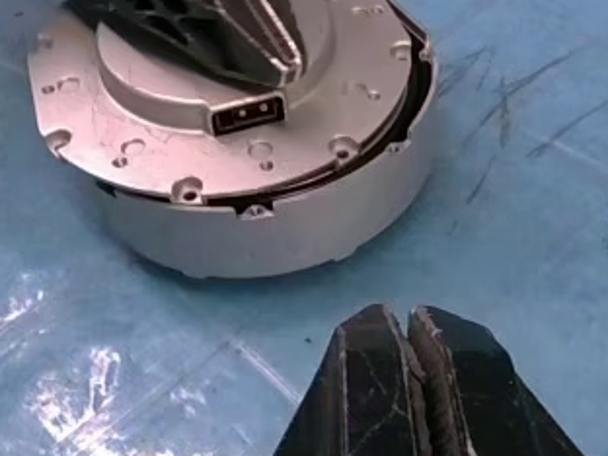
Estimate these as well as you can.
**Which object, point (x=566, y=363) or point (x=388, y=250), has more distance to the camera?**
point (x=388, y=250)

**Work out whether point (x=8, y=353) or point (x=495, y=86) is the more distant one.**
point (x=495, y=86)

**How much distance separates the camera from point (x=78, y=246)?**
around 20.5cm

